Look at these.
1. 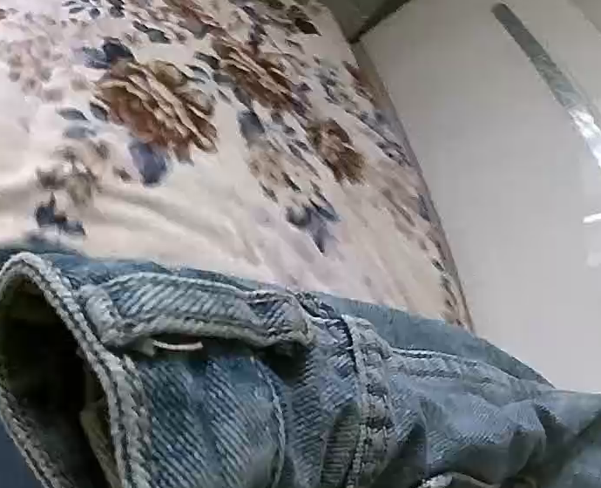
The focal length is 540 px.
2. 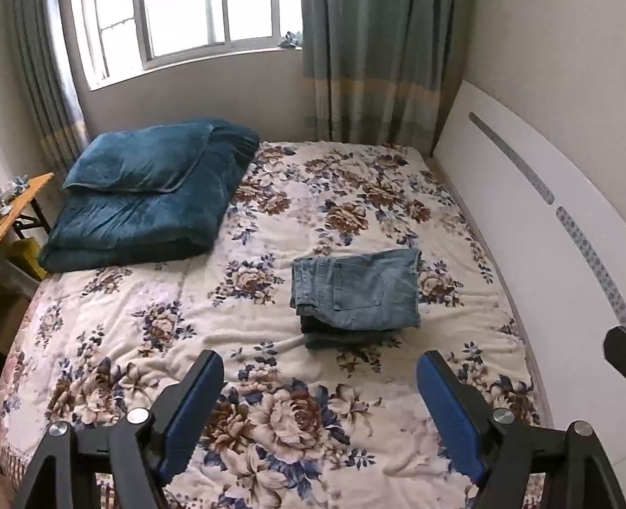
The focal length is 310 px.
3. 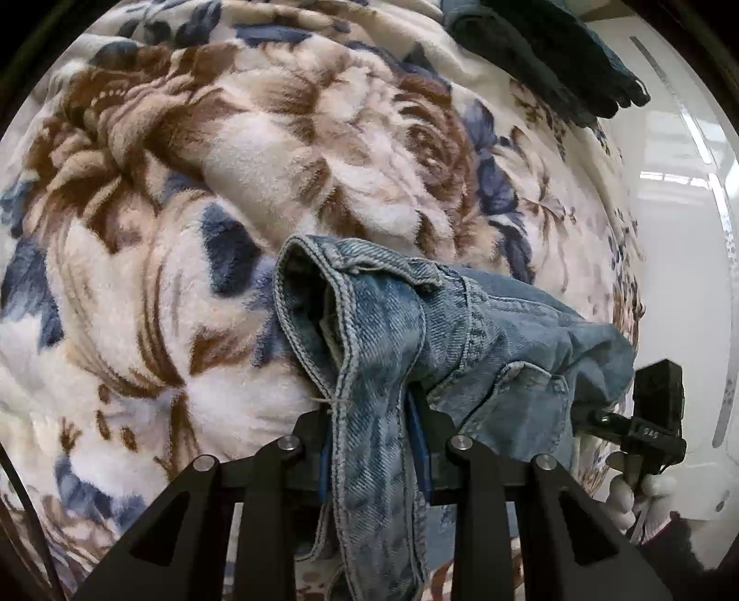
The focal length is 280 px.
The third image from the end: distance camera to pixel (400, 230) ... 832 millimeters.
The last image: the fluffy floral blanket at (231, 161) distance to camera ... 99 millimeters.
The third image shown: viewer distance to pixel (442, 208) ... 156 millimeters.
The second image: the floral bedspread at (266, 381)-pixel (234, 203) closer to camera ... The floral bedspread at (266, 381).
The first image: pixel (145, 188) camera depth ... 544 millimeters.
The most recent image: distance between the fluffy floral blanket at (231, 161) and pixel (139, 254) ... 56 millimeters.
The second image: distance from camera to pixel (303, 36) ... 1301 millimeters.
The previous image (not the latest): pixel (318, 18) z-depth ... 1195 millimeters.
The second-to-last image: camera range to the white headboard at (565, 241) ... 694 millimeters.
